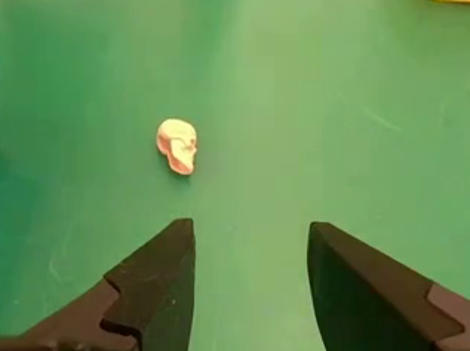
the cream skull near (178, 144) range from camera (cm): 26.7
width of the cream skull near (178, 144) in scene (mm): 22
